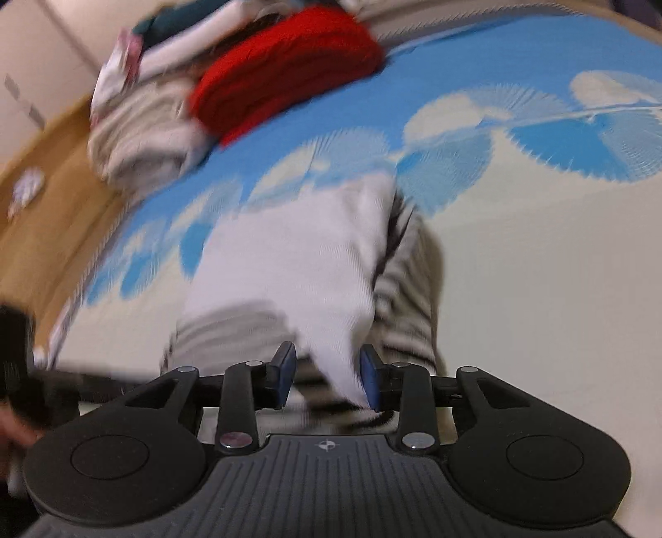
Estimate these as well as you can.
How far does the camera sit from the point at (394, 347)?
Options: 33.8 cm | 8.9 cm | 17.3 cm
Answer: 17.3 cm
How far does the camera sit from the point at (563, 137)?
Options: 26.9 cm | 11.9 cm | 8.0 cm | 17.9 cm
Answer: 26.9 cm
How far does the camera sit from the point at (367, 98)?
Options: 30.0 cm | 57.4 cm
Answer: 57.4 cm
How far does the camera sit from the point at (593, 257)?
Options: 19.0 cm | 36.6 cm | 70.4 cm
Answer: 19.0 cm
How far does the camera sit from the point at (233, 117)?
Options: 15.3 cm | 78.2 cm | 45.4 cm | 26.4 cm
Answer: 78.2 cm
How far does the camera sit from the point at (196, 183)?
Options: 189.4 cm | 293.5 cm | 78.8 cm | 122.2 cm
Answer: 78.8 cm
Work out how far the point at (507, 56) is from the camera's viewpoint.
Options: 43.7 cm | 21.9 cm | 172.8 cm | 86.9 cm
Answer: 43.7 cm
distance from the point at (563, 137) to the point at (507, 56)?
Options: 49.4 cm | 34.5 cm
Answer: 34.5 cm
